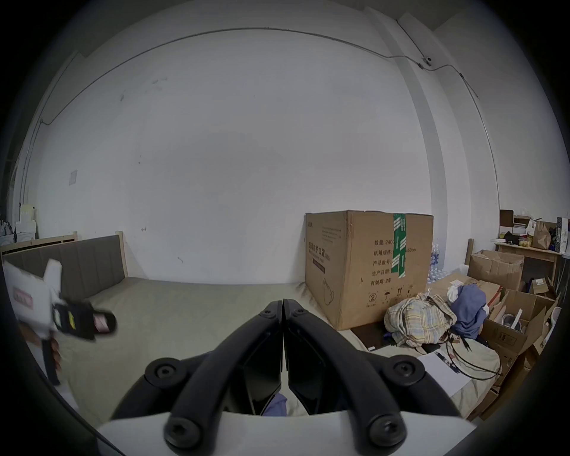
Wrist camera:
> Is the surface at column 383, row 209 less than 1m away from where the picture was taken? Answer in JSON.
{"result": false}
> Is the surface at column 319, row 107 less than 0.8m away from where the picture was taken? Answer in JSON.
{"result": false}
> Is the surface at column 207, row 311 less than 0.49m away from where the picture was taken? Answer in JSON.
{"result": false}
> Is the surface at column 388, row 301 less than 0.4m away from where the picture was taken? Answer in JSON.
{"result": false}
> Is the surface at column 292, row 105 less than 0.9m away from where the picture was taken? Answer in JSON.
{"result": false}
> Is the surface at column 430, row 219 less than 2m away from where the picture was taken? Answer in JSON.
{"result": true}
